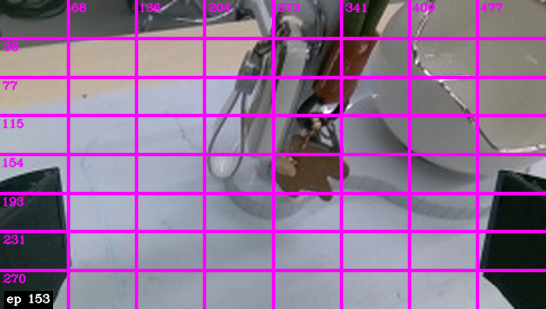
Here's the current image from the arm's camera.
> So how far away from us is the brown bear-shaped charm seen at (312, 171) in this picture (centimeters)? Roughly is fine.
Around 25 cm.
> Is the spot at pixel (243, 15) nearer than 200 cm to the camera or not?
yep
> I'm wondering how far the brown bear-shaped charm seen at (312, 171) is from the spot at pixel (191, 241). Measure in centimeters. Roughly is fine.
The distance is about 8 cm.
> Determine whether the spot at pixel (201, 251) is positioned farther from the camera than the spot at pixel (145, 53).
nope
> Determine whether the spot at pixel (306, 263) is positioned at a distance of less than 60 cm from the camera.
yep
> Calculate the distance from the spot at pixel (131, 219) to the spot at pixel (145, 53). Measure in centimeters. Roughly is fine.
It comes to 17 cm.
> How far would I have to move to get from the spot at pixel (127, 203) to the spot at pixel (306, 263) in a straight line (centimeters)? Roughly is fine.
Best guess: 12 cm.
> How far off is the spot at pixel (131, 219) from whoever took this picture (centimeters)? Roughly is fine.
Roughly 26 cm.
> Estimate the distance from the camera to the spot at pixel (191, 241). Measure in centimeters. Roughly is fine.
Maybe 26 cm.
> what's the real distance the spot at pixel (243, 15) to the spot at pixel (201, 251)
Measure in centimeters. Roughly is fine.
That's roughly 121 cm.
